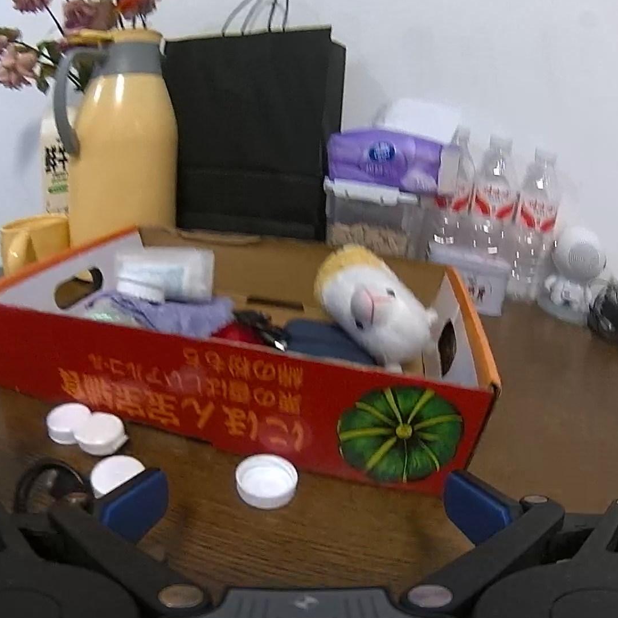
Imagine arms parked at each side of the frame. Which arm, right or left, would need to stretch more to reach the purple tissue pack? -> left
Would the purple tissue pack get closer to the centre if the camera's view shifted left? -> no
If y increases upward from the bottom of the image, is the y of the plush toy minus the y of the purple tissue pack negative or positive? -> negative
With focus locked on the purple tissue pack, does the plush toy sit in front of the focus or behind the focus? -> in front of the focus
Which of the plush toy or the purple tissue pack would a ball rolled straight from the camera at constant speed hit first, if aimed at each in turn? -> the plush toy
